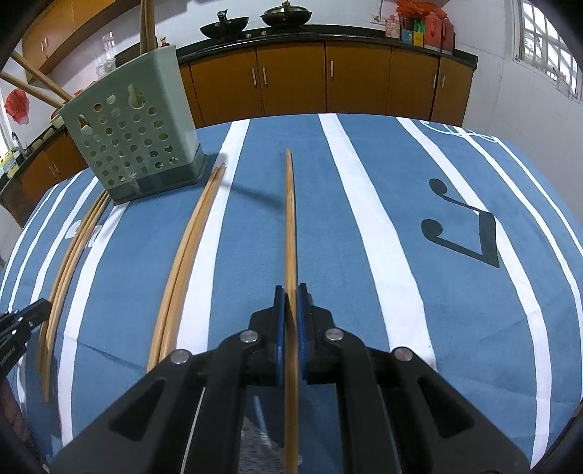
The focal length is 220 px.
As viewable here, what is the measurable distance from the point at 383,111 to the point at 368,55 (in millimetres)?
404

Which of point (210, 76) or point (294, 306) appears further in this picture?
point (210, 76)

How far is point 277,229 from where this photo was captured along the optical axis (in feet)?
0.544

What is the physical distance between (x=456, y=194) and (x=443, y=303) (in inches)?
5.14

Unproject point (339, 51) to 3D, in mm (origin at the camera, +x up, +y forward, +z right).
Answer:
(1047, 911, 274)

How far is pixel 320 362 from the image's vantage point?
0.069m

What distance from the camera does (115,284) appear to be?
0.141 m

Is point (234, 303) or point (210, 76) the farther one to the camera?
point (210, 76)

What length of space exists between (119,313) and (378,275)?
0.190 metres

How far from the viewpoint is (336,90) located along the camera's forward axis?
1.113 meters

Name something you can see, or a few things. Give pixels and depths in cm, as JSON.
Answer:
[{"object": "single chopstick", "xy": [289, 218], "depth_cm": 16.8}]

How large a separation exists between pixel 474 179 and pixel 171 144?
0.339 metres

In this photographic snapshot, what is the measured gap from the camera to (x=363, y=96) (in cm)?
114.0

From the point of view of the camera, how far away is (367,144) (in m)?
0.243

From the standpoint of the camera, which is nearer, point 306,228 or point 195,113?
point 306,228

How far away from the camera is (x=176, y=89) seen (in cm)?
15.4

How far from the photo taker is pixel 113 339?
0.367ft

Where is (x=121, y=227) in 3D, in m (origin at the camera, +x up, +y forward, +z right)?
(0.011, 0.184, -0.177)
